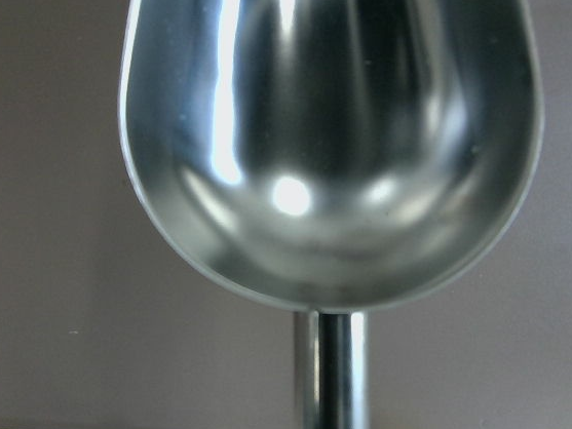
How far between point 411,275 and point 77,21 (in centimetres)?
29.9

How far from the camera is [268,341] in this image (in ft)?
1.30

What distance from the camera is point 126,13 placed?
0.32m

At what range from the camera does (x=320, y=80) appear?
13.7 cm

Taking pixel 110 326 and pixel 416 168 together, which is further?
pixel 110 326

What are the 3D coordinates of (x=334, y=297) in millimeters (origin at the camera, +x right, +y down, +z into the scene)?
(11, 20, 113)

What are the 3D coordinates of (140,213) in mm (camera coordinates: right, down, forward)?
(-109, 0, 354)

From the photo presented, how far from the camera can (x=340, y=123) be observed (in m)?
0.14

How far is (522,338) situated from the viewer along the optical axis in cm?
43.5

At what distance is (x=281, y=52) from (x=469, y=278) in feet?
1.09

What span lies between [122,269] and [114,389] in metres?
0.10

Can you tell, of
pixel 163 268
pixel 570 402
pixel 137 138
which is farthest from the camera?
pixel 570 402

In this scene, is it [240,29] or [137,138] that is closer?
[137,138]

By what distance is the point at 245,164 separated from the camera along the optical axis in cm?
12.9

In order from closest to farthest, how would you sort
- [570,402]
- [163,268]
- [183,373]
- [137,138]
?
1. [137,138]
2. [163,268]
3. [183,373]
4. [570,402]

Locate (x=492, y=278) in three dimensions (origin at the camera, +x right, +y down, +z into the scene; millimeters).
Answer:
(180, 56, 415)

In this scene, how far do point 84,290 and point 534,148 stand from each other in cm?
32.6

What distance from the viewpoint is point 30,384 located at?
372 mm

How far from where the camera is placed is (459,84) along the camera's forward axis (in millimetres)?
128

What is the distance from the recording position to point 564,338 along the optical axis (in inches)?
17.42

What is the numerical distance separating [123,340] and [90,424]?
82 mm

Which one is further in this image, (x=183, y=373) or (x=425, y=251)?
(x=183, y=373)
